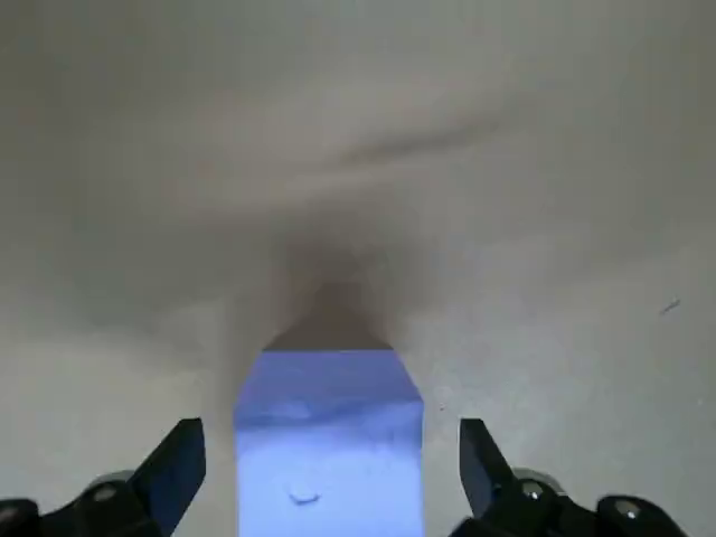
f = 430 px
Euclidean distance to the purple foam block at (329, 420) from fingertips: 2.8 cm
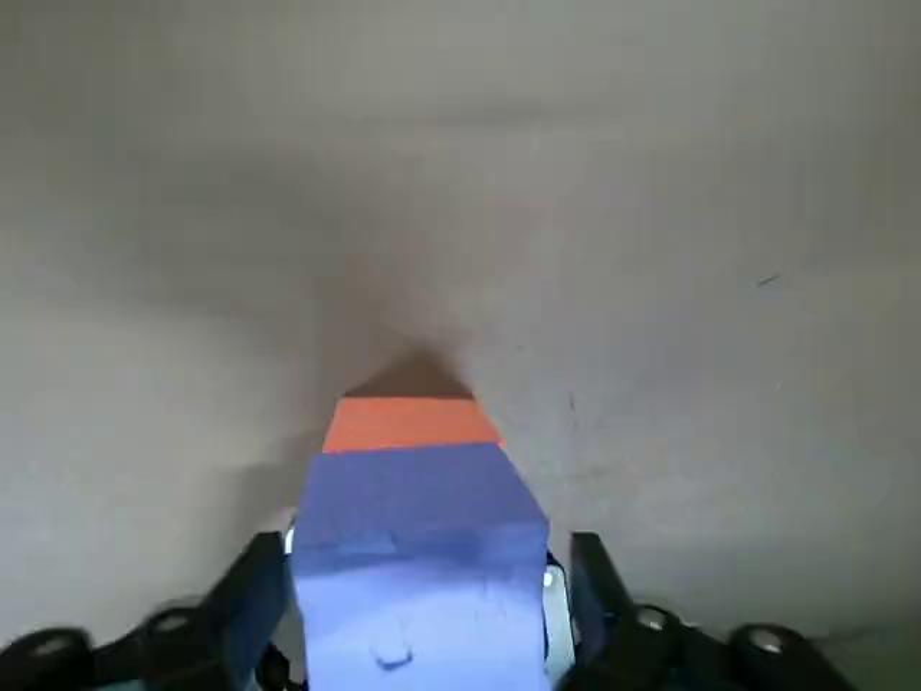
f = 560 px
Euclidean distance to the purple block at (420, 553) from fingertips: 4.1 cm
